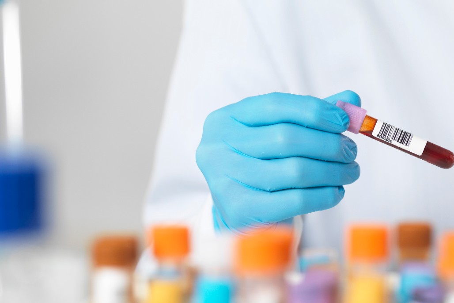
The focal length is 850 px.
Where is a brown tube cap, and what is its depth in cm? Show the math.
Pixel: (115, 251)
Endpoints: (91, 252), (137, 249)
Size in the image = √((137 - 91)² + (252 - 249)²) = 46 px
Physical size ≈ 1.9 cm
Depth = focal length × physical size / size in the image = 850 × 1.9 / 46 = 35.1 cm
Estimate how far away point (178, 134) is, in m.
0.45
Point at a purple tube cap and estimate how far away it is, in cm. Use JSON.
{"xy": [314, 291], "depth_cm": 33.3}
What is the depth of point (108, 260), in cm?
34.4
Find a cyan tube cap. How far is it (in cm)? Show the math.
Pixel: (414, 281)
Endpoints: (397, 301), (427, 265)
Size in the image = √((427 - 397)² + (301 - 265)²) = 47 px
Physical size ≈ 1.9 cm
Depth = focal length × physical size / size in the image = 850 × 1.9 / 47 = 34.4 cm
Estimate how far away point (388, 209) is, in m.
0.46
